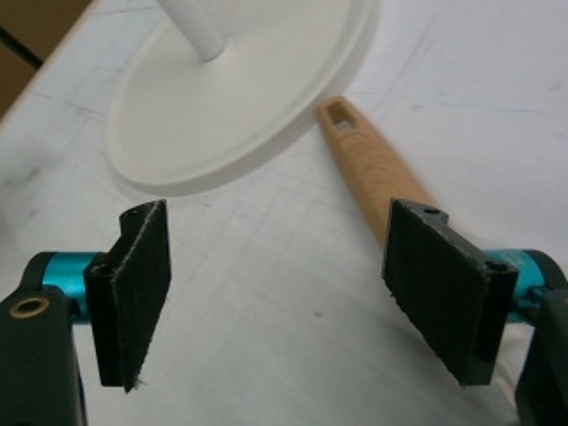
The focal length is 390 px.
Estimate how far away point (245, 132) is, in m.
0.20
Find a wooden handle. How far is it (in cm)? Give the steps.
Location: (380, 180)
Edges: (345, 178), (392, 149)
Size in the image = √((392 − 345)² + (178 − 149)²) = 55 px
Actual size ≈ 2.1 cm
Depth = focal length × actual size / size in the image = 390 × 2.1 / 55 = 14.9 cm
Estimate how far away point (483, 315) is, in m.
0.07
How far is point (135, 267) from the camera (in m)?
0.08
